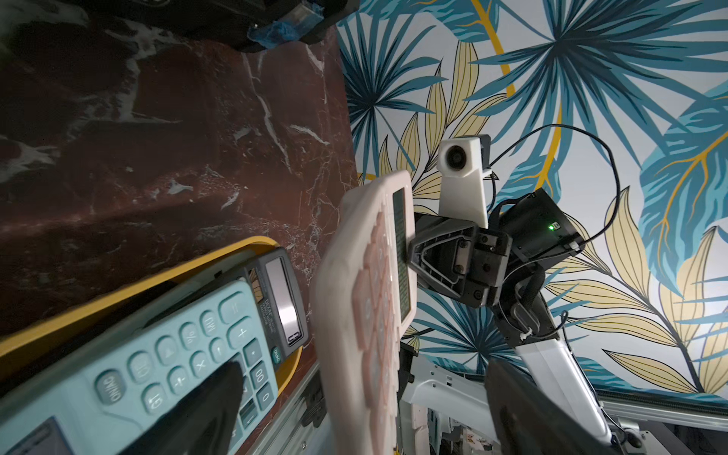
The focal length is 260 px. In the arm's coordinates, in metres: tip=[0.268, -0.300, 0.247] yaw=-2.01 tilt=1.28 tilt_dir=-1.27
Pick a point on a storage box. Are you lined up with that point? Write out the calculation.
Storage box: at (118, 293)
Spot straight below the gripper: (131, 342)
Gap right in the picture: about -0.002 m
Gap up in the picture: about 0.026 m
Picture right, in the arm's axes = (cos(yaw), sin(yaw)) = (cos(-2.01), sin(-2.01)) = (-0.425, -0.905)
Picture up, in the arm's axes = (-sin(yaw), cos(yaw)) = (0.905, -0.425)
Move = gap right * picture right + gap up * picture up = -0.002 * (-0.425, -0.905) + 0.026 * (0.905, -0.425) = (0.024, -0.009) m
Goal = tip + move = (0.268, -0.300) + (0.024, -0.009) = (0.292, -0.309) m
Length of the move = sqrt(0.024^2 + (-0.009)^2) = 0.026 m
Lined up (within 0.02 m)? 0.026 >= 0.02, so no
